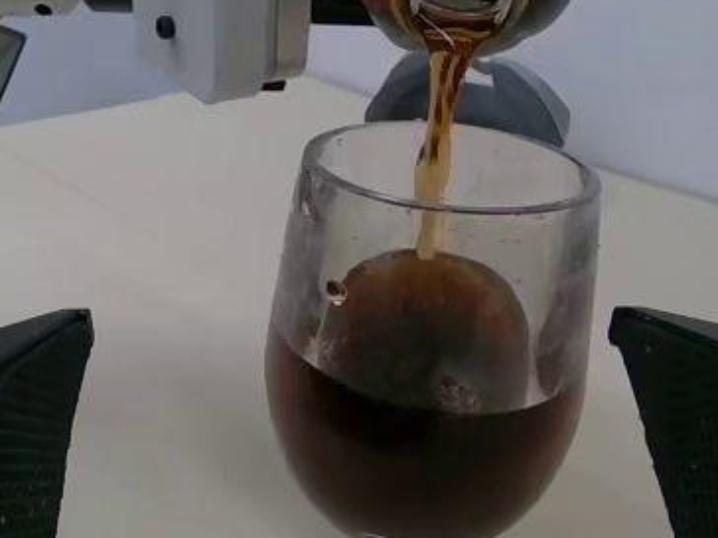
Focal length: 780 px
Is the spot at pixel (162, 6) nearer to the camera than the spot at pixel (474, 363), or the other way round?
spot at pixel (474, 363)
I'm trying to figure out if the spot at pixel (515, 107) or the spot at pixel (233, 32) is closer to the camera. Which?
spot at pixel (233, 32)
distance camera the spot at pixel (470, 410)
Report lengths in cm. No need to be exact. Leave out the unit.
15
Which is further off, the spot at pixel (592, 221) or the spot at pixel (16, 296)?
spot at pixel (16, 296)
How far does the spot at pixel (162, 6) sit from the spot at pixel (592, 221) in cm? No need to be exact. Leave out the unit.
11
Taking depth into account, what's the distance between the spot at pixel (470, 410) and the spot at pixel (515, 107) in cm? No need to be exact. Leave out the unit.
47
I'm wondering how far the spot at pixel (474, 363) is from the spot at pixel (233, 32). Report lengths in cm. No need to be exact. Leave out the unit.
9
